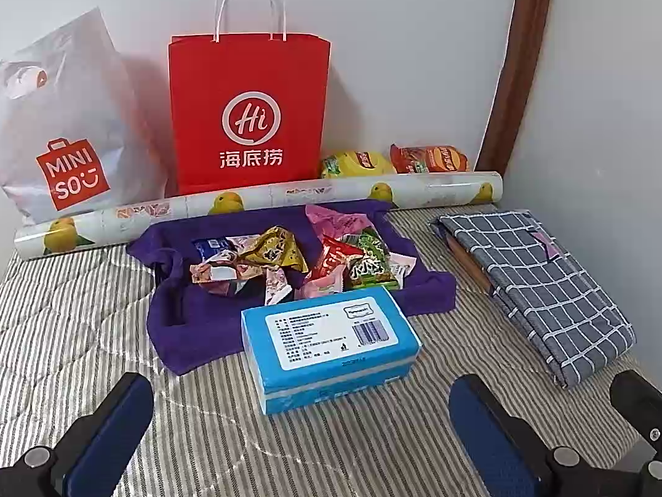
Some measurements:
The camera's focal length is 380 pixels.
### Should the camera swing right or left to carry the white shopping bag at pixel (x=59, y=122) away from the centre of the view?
right

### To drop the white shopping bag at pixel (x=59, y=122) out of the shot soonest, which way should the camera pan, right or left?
right

